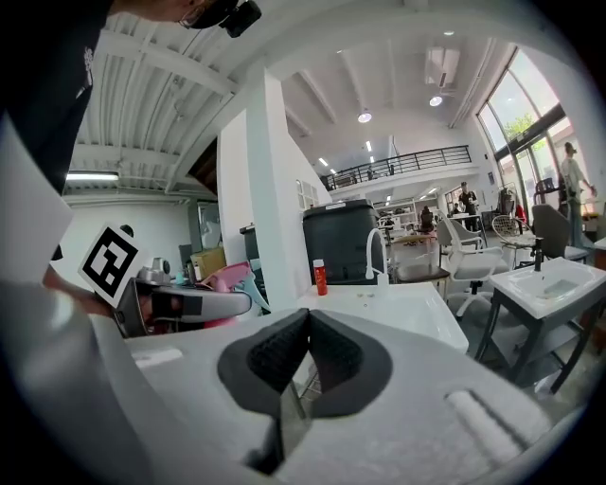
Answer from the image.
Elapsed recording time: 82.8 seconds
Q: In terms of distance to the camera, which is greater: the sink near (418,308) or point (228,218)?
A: point (228,218)
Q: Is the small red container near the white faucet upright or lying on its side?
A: Upright.
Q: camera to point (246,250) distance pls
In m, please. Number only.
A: 1.41
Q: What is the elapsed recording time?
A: The elapsed recording time is 82.8 seconds.
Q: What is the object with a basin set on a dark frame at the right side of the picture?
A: It is a white sink on a dark stand.
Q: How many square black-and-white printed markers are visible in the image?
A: There is one square black-and-white printed marker visible.
